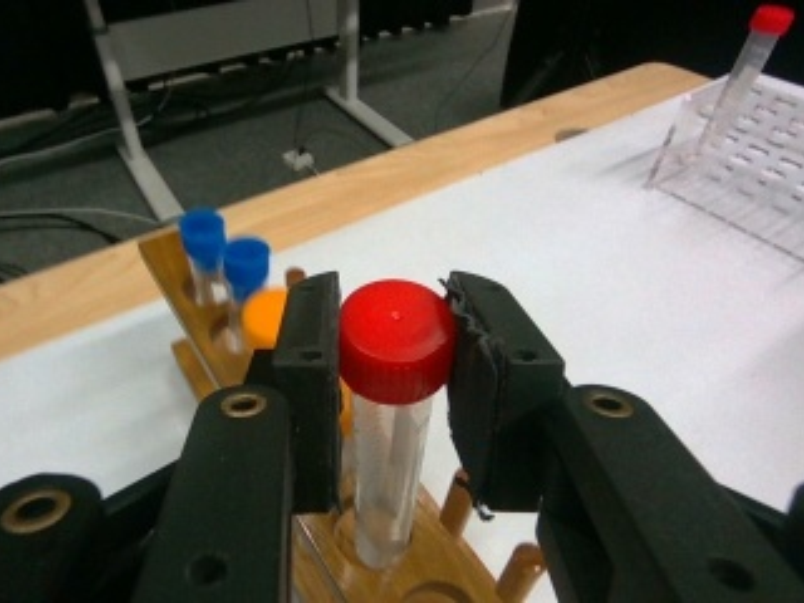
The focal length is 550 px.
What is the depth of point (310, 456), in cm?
8.0
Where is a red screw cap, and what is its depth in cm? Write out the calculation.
Pixel: (395, 320)
Edge pixels: (396, 280), (396, 403)
Size in the image = 403 - 280 = 123 px
True size ≈ 2.2 cm
Distance from the camera = focal length · true size / size in the image = 550 · 2.2 / 123 = 9.8 cm
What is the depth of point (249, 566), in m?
0.048
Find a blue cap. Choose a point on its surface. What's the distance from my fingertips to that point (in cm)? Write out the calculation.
Where the fingertips would meet: at (388, 338), depth ≈ 11.4 cm
Blue cap: at (202, 234), depth ≈ 19.8 cm
Ahead = object depth - fingertip depth = 19.8 - 11.4 = 8.4 cm
Right of the fingertips ≈ -6.0 cm
Down from the fingertips ≈ -3.2 cm
Straight-line distance = √(ahead² + right² + down²) = √(8.4² + (-6.0)² + (-3.2)²) = 10.8 cm
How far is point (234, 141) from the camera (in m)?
1.758
